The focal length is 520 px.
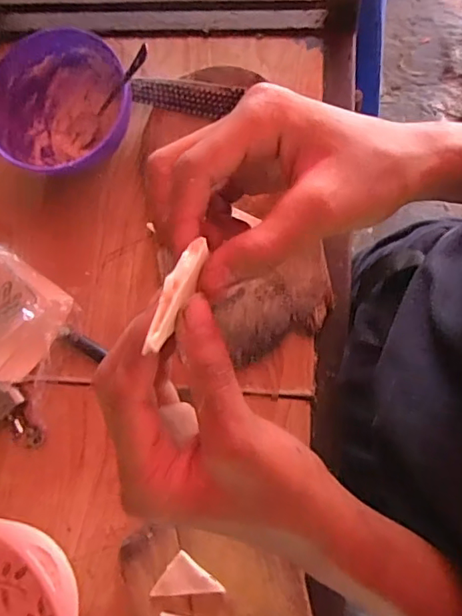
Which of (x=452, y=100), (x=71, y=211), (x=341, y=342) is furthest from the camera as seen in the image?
(x=452, y=100)

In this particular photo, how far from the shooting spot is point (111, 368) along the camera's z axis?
0.721ft

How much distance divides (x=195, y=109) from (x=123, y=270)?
19.3cm

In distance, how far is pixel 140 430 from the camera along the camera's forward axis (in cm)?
20.6

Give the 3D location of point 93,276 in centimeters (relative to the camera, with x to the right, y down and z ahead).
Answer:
(-14.9, -3.5, 57.7)

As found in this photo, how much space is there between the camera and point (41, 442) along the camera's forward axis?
1.854ft

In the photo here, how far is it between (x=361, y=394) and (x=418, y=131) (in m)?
0.237

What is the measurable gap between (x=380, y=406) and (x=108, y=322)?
33.8 centimetres

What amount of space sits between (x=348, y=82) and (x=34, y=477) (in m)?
0.538

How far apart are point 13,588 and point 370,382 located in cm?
40.7

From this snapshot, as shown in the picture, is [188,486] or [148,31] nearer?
[188,486]

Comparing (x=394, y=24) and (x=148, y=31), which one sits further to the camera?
(x=394, y=24)

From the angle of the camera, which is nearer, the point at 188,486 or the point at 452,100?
the point at 188,486

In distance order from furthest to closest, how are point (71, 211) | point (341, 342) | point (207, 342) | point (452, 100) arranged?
point (452, 100) > point (71, 211) > point (341, 342) > point (207, 342)

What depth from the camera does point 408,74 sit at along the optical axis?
4.868ft

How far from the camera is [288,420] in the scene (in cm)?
51.6

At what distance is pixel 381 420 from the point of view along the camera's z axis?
1.113ft

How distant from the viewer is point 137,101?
0.575 metres

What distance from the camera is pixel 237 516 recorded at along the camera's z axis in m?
0.219

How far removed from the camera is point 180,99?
56.0cm

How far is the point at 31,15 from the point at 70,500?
535 mm

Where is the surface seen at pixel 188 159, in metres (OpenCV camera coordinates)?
(-0.017, -0.061, 0.211)

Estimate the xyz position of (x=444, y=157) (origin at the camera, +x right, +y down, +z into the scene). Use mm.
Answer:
(98, -69, 231)
